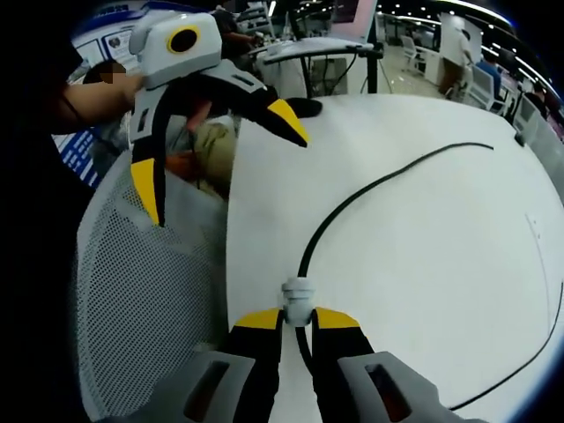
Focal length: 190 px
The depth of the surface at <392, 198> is 8.7 in.
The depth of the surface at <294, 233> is 8.7 in.
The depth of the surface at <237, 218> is 9.8 in.
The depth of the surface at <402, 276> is 6.6 in.
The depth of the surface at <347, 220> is 8.5 in.
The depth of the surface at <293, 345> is 6.1 in.
